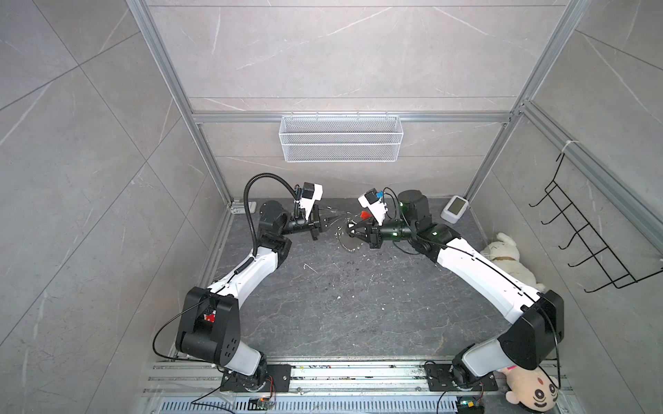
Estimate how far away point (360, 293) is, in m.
0.926
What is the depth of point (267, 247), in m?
0.624
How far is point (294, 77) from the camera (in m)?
0.844
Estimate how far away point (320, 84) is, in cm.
86.3
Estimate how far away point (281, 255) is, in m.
0.645
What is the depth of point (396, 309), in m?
0.889
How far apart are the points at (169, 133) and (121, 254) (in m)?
0.421
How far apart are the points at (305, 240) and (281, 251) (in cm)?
44.1
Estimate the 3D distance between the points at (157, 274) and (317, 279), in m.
0.518
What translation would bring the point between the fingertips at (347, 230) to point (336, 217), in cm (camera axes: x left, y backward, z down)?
3.3, 2.5, -3.7
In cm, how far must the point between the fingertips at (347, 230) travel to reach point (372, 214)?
10.4
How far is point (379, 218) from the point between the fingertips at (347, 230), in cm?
11.1
